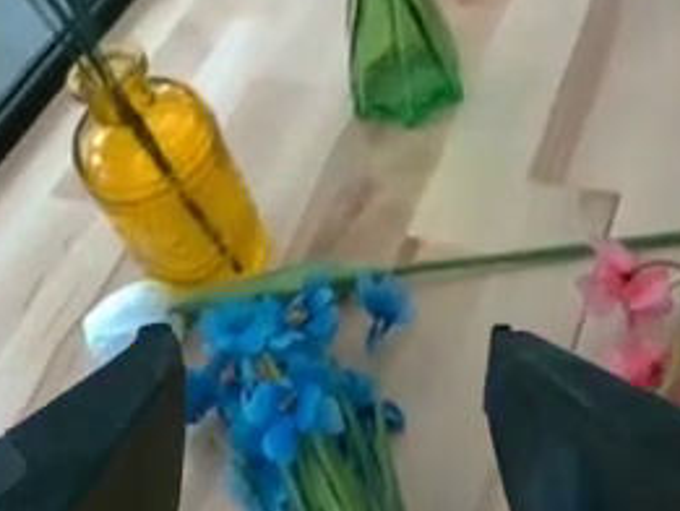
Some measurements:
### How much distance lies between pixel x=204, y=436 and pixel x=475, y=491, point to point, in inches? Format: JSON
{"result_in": 4.5}

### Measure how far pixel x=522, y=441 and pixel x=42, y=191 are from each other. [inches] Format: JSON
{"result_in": 17.4}

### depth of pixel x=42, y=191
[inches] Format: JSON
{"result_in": 19.3}

